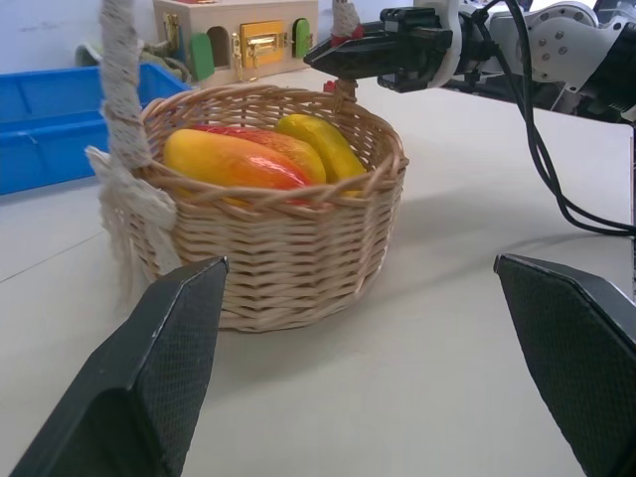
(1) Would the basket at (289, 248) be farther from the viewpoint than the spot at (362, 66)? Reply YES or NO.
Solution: NO
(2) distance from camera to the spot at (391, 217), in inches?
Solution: ~9.8 inches
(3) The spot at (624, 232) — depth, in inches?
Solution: ~14.2 inches
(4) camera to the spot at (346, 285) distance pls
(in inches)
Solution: ~9.6 inches
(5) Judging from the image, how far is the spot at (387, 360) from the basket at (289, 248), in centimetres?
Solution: ~9.4 centimetres
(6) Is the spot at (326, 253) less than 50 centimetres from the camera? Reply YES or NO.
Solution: YES
